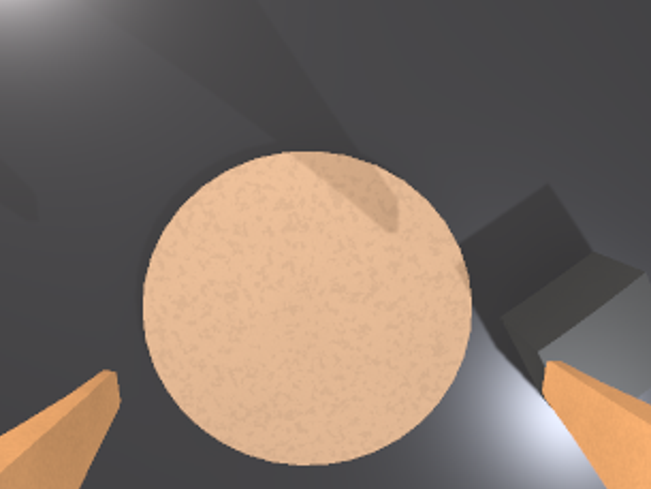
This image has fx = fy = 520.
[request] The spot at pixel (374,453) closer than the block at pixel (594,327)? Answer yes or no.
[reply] No
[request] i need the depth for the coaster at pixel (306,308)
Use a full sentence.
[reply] The camera is separated from the coaster at pixel (306,308) by 14.5 centimetres.
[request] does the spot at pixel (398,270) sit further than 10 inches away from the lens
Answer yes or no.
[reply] No
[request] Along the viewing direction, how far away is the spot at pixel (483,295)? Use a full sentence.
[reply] From the lens, the spot at pixel (483,295) is about 15.0 centimetres away.
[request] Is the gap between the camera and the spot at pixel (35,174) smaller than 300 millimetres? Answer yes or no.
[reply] Yes
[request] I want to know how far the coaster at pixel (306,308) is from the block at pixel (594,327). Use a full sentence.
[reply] The 3D distance between the coaster at pixel (306,308) and the block at pixel (594,327) comes to 7.9 centimetres.
